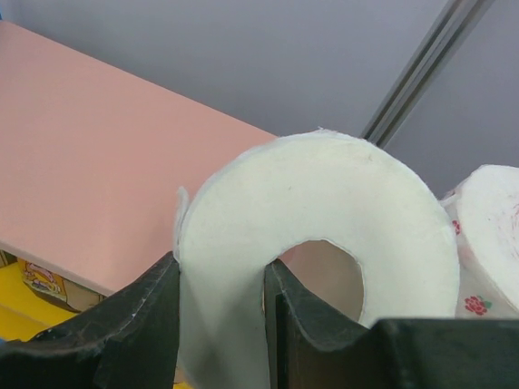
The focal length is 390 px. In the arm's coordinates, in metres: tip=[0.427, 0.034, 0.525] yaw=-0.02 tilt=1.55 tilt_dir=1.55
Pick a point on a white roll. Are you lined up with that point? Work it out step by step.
White roll: at (316, 186)
Spot straight below the gripper: (223, 262)
Gap right in the image: about 0.024 m
Gap up in the image: about 0.010 m
Image right, in the arm's axes = (cos(yaw), sin(yaw)) = (cos(-0.02), sin(-0.02)) = (1.000, -0.020)
Image up, in the arm's axes = (-sin(yaw), cos(yaw)) = (0.020, 1.000)
Move = gap right * image right + gap up * image up = 0.024 * (1.000, -0.020) + 0.010 * (0.020, 1.000) = (0.024, 0.010) m
Goal = tip + move = (0.427, 0.034) + (0.024, 0.010) = (0.451, 0.044) m
Length of the move = sqrt(0.024^2 + 0.010^2) = 0.026 m
Lined up (within 0.02 m)? 0.026 >= 0.02, so no
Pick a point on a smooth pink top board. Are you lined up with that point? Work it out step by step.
Smooth pink top board: at (23, 142)
Spot straight below the gripper: (223, 262)
Gap right in the image: about -0.138 m
Gap up in the image: about 0.143 m
Image right, in the arm's axes = (cos(yaw), sin(yaw)) = (cos(-0.02), sin(-0.02)) = (1.000, -0.020)
Image up, in the arm's axes = (-sin(yaw), cos(yaw)) = (0.020, 1.000)
Move = gap right * image right + gap up * image up = -0.138 * (1.000, -0.020) + 0.143 * (0.020, 1.000) = (-0.135, 0.146) m
Goal = tip + move = (0.427, 0.034) + (-0.135, 0.146) = (0.292, 0.180) m
Length of the move = sqrt((-0.135)^2 + 0.146^2) = 0.199 m
Lined up (within 0.02 m)? 0.199 >= 0.02, so no
